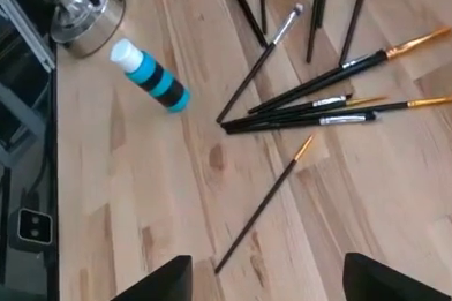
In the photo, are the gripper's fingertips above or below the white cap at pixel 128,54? Below
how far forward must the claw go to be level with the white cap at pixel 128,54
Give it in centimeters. About 30.5 cm
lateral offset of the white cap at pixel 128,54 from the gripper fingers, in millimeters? 122 mm to the left
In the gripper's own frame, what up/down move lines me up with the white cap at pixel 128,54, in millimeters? 63 mm up
